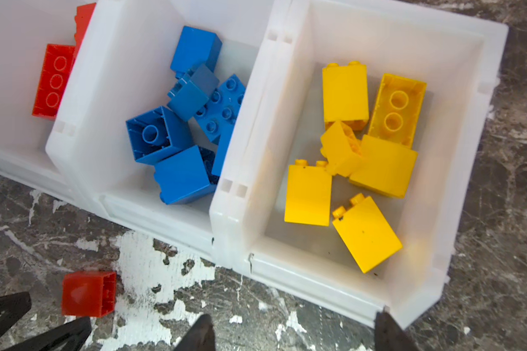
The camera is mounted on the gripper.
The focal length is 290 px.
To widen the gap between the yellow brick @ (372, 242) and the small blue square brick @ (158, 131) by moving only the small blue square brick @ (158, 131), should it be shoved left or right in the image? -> left
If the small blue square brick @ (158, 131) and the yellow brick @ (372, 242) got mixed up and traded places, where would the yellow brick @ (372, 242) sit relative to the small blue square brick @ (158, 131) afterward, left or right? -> left
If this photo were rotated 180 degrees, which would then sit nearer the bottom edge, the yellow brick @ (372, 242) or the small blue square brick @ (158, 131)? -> the small blue square brick
